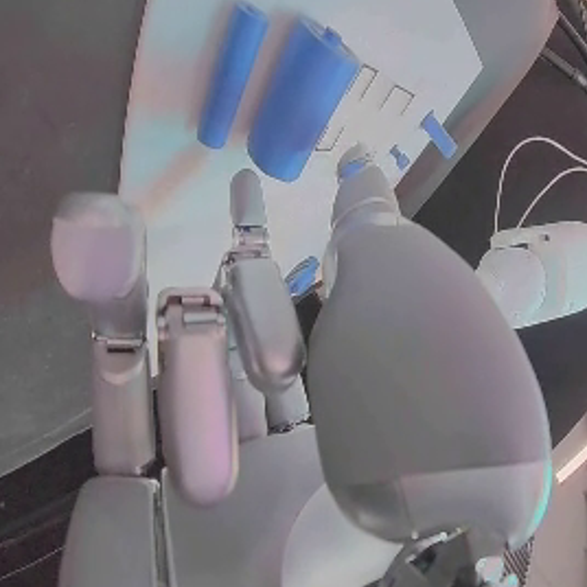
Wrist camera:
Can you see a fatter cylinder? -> yep
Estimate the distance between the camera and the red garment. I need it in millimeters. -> I can't tell, because I don't see any red garment.
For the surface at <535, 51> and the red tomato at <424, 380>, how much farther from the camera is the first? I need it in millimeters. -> I can't tell, because I don't see any red tomato.
